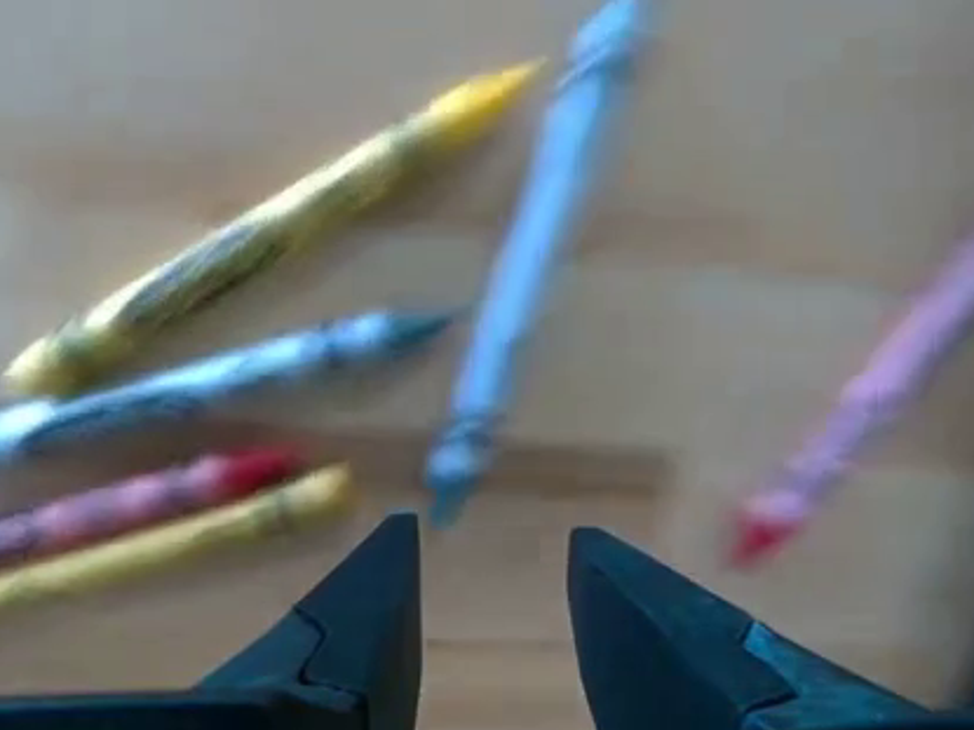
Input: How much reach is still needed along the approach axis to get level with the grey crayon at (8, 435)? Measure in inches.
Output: 0.8 inches
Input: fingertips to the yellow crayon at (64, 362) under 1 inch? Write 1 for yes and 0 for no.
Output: 0
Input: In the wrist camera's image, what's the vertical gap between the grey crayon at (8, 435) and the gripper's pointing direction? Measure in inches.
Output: up by 0.4 inches
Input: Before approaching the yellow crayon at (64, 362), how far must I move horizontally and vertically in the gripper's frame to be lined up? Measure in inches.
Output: left by 2.9 inches / up by 0.8 inches
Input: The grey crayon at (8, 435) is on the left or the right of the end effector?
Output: left
